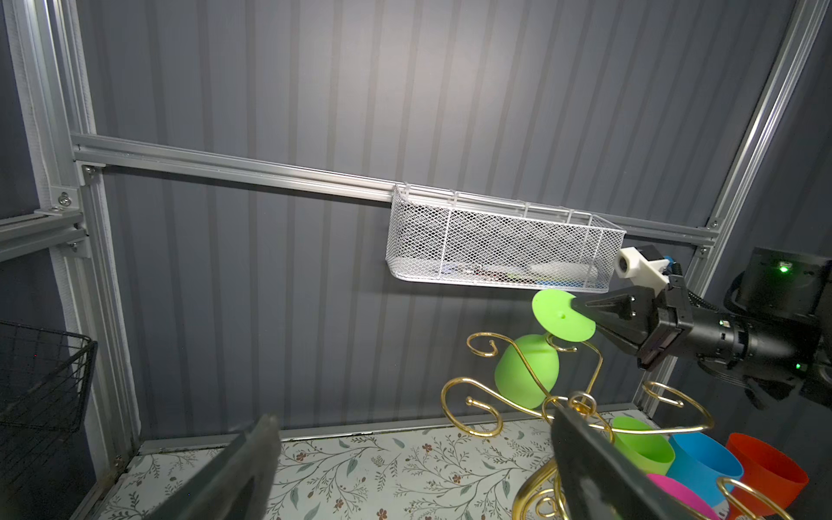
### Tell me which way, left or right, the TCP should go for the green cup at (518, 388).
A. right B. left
A

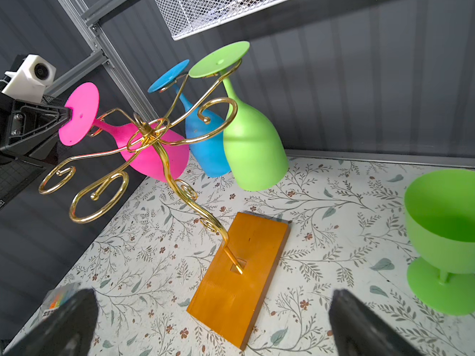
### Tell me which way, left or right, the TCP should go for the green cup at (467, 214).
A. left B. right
B

